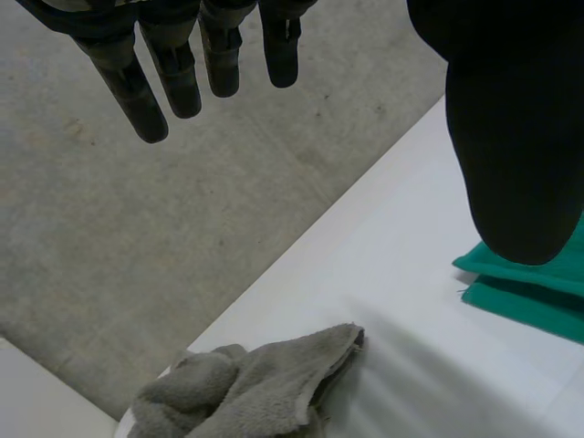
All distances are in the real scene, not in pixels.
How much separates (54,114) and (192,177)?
0.788 feet

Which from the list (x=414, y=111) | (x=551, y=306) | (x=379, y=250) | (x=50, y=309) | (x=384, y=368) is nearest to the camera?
(x=551, y=306)

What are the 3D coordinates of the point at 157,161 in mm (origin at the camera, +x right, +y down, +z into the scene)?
(-240, -108, 633)

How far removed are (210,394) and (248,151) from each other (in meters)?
0.439

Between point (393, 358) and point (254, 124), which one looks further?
point (254, 124)

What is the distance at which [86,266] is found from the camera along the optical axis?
617 millimetres

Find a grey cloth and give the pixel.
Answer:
(247,388)

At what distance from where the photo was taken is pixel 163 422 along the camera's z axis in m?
0.332

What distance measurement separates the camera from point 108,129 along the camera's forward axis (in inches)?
23.84

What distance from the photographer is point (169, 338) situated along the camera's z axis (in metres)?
0.668

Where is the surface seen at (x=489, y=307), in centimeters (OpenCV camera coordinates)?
(14.6, 6.4, 26.4)

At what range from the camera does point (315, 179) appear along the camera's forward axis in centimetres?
71.9

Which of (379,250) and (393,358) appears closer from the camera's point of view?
(393,358)

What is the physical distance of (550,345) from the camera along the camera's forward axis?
21.6 centimetres

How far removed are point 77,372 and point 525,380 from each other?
689mm

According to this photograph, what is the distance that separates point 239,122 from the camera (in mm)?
667

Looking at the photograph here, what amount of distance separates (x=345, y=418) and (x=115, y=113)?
1.914 ft

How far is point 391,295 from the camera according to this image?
0.357 meters
